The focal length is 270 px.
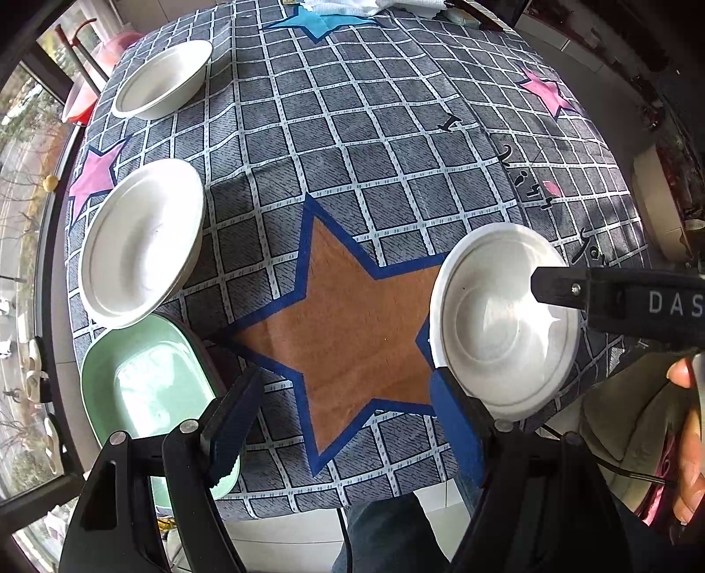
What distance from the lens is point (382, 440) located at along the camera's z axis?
0.18 m

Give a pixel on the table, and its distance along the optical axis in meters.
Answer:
[352,132], 0.201 meters

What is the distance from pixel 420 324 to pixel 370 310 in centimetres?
3.8

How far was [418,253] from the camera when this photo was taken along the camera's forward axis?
19.4cm

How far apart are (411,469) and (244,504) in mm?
136

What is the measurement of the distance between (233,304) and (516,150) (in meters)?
0.30

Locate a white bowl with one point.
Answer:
(162,79)

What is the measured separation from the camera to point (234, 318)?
18.4 cm

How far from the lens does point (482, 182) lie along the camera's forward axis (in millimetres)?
197

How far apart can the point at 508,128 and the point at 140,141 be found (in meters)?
0.40

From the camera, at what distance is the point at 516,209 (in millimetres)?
188

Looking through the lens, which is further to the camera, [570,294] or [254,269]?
[254,269]

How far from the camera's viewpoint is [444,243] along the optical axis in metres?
0.20

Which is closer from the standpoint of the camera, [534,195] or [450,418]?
[450,418]

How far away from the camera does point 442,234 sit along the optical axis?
0.643 feet

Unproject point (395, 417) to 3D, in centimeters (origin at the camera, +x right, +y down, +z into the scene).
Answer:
(3.5, 8.4, 18.0)

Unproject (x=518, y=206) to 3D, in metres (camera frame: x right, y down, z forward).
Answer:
(0.149, -0.081, 0.190)

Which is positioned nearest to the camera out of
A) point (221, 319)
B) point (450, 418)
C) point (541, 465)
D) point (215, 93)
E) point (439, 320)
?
point (541, 465)

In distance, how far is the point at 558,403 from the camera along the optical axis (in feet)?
0.56

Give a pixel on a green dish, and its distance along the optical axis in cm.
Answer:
(150, 388), 16.9 cm
